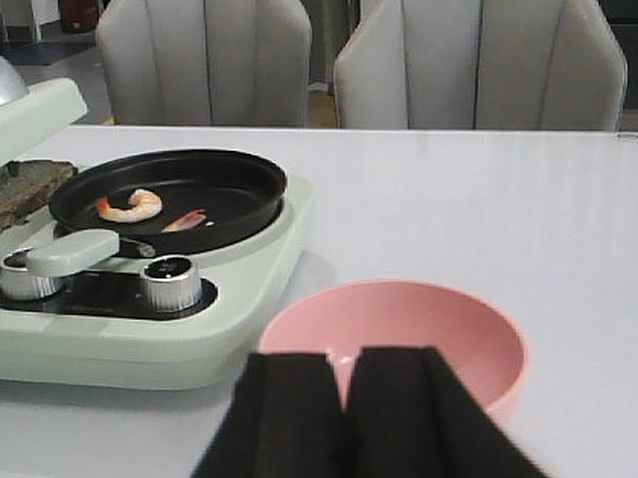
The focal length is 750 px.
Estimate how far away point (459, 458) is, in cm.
8.3
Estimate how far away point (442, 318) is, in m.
0.433
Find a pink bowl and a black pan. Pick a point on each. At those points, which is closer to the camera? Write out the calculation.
Pink bowl: pixel (349, 317), depth ≈ 43.9 cm
Black pan: pixel (236, 188), depth ≈ 58.5 cm
Compare the depths: 43.9 < 58.5
Closer to the camera: pink bowl
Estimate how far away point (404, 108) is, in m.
1.337
